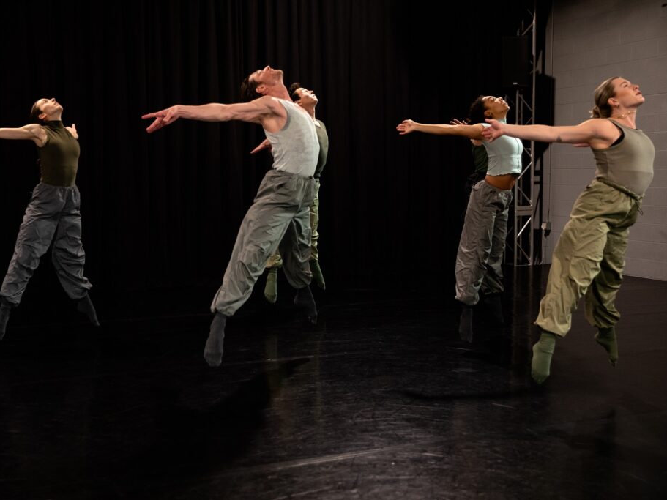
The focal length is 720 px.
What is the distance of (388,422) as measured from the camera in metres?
2.82

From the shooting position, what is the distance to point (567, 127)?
10.4 feet

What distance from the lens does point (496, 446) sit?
2.59m

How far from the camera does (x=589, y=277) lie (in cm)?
320

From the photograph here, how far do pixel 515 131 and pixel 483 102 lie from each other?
1.27 meters

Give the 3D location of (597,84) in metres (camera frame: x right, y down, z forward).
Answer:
(2.53, -1.59, 6.95)

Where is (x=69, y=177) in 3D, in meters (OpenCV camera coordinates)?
(-1.61, -0.44, 4.40)

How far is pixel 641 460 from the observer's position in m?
2.45

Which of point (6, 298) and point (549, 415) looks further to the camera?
point (6, 298)

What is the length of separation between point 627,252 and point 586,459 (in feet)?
15.9

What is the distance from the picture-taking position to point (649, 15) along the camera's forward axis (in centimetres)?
645

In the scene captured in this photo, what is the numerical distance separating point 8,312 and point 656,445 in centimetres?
352

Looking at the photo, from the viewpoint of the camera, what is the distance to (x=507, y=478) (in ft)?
7.65

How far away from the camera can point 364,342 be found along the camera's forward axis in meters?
4.15

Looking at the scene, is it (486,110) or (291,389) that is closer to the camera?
(291,389)

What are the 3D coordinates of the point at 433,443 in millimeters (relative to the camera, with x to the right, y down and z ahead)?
(360, 701, 2615)

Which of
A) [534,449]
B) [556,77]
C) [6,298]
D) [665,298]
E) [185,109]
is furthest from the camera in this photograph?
[556,77]

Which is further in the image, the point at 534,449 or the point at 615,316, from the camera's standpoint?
the point at 615,316

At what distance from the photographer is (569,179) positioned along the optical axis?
7.41 metres

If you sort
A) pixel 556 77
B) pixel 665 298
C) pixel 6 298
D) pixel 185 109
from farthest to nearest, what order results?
pixel 556 77, pixel 665 298, pixel 6 298, pixel 185 109

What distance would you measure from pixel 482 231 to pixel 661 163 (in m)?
3.16

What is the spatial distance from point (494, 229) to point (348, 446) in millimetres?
2239

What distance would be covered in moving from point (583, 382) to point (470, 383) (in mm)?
522
